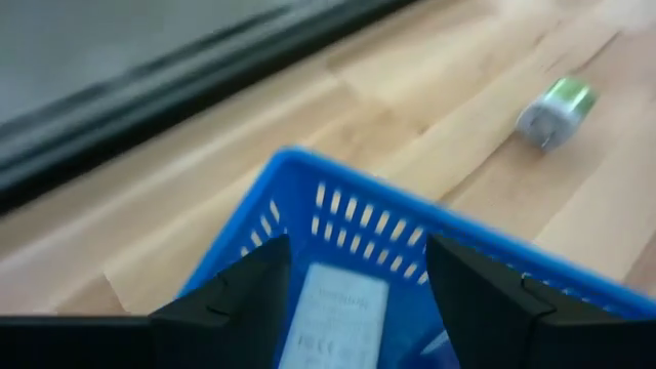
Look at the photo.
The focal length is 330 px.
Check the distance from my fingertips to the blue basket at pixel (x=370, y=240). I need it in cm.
3.7
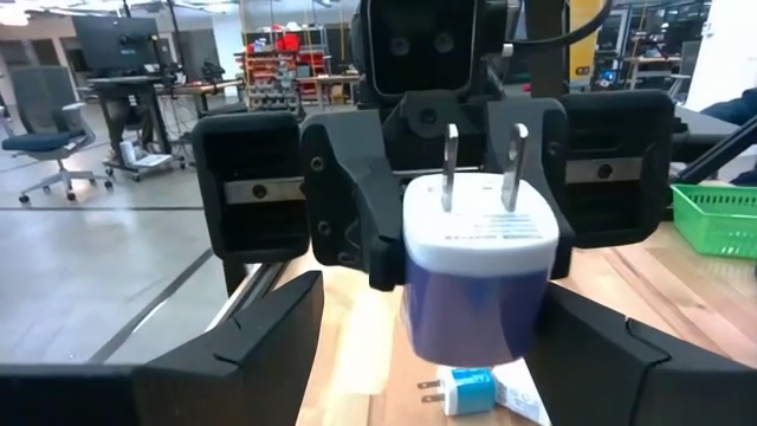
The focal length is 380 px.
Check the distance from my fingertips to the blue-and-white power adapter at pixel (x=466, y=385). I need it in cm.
18.8
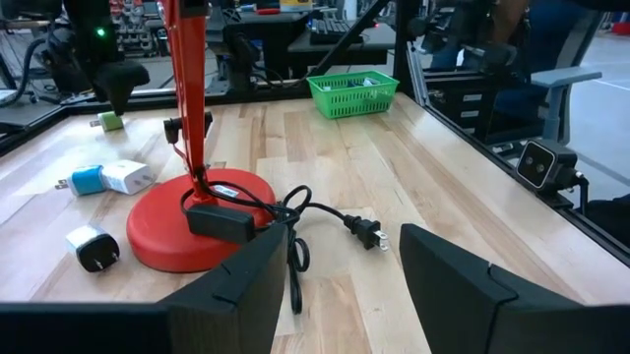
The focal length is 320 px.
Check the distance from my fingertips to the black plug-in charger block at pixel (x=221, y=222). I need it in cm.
17.5
